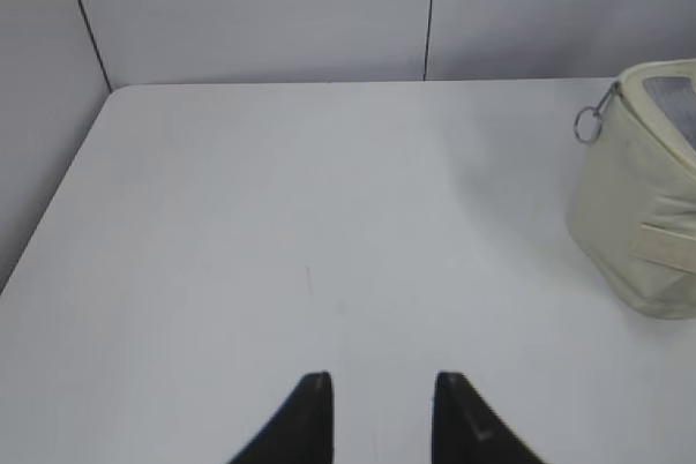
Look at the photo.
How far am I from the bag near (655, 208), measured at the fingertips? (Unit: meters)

about 0.361m

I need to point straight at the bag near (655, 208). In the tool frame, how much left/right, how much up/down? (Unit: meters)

0.201m right; 0.041m down

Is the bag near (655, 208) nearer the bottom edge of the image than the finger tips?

no

